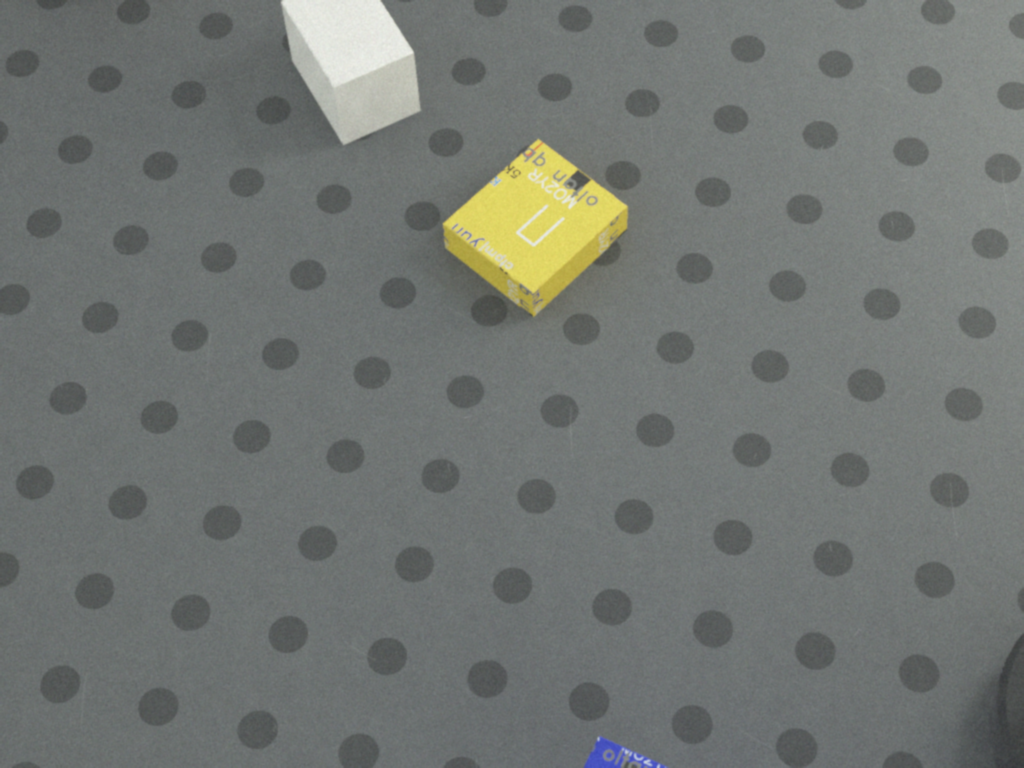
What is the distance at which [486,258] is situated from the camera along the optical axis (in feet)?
4.126

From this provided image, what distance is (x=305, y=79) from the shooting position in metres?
1.354

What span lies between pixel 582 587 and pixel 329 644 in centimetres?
14.4

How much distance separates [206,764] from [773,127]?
528 mm

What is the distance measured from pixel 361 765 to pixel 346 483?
0.556ft

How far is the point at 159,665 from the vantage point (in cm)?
116.6

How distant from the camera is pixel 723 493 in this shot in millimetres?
1207

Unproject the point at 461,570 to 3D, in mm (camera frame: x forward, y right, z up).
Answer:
(1189, -28, -105)

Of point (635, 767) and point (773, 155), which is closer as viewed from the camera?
point (635, 767)

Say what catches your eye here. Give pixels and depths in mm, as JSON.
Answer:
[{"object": "box", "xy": [353, 63], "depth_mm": 1289}]

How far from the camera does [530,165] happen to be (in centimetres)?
128.8

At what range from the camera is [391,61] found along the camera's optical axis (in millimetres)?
1289

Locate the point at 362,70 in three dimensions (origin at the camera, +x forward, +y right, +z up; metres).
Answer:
(1.286, -0.091, 0.190)

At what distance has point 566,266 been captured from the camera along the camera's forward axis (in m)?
1.258

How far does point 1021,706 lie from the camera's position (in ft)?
3.618

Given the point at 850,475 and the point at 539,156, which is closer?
the point at 850,475

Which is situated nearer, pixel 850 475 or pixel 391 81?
pixel 850 475

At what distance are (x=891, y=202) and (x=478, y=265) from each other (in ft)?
0.846
